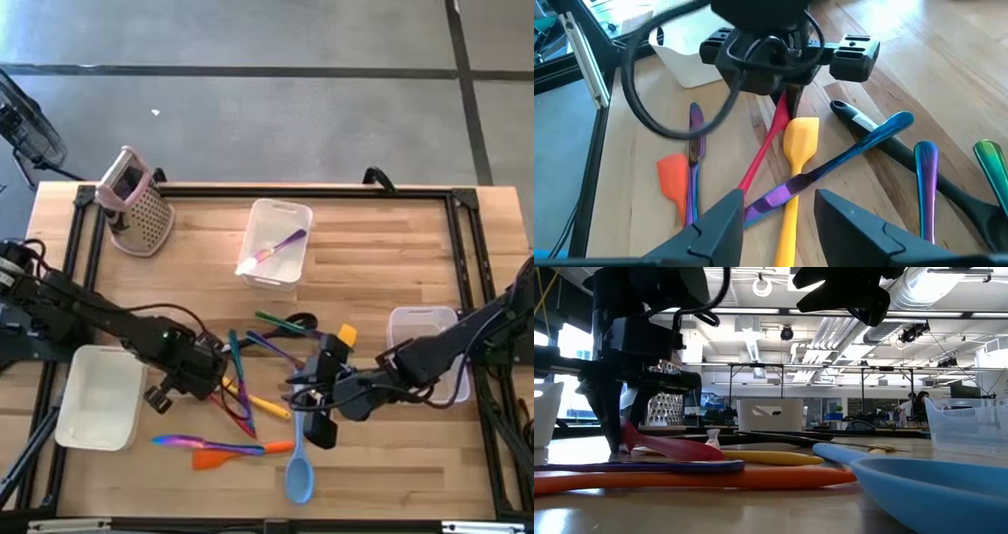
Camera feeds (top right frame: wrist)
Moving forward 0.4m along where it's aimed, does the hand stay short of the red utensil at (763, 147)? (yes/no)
no
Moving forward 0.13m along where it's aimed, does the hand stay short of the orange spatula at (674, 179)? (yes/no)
yes
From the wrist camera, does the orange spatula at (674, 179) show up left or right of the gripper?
left
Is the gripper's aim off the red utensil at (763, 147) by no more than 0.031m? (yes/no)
no
